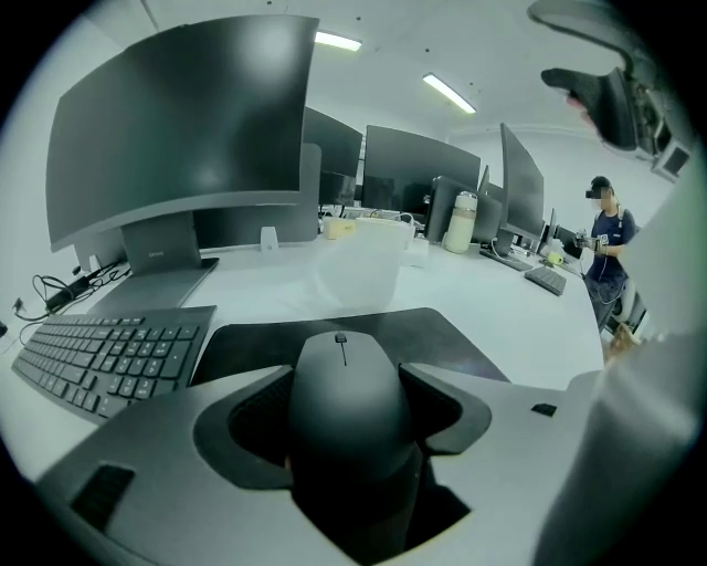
nearer item, the black mouse at (345, 387) vs point (435, 302)	black mouse at (345, 387)
point (268, 203) camera range (mm)	182
extra camera distance point (358, 142) compared to point (450, 368) (mm)	522
true distance point (383, 347) to the black mouse at (345, 387) (mm)	69
